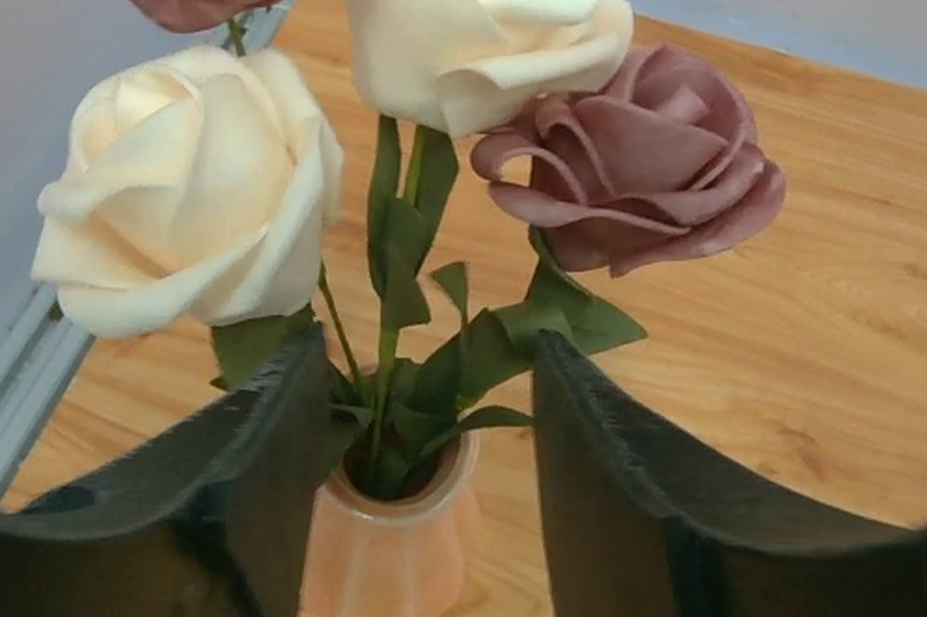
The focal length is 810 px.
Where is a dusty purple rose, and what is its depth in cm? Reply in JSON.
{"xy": [659, 187], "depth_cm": 12.2}
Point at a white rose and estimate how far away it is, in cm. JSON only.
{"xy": [191, 198], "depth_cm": 11.0}
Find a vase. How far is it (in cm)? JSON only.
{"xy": [388, 547], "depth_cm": 18.1}
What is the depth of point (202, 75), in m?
0.12
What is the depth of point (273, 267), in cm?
11.7
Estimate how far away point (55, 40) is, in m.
0.34
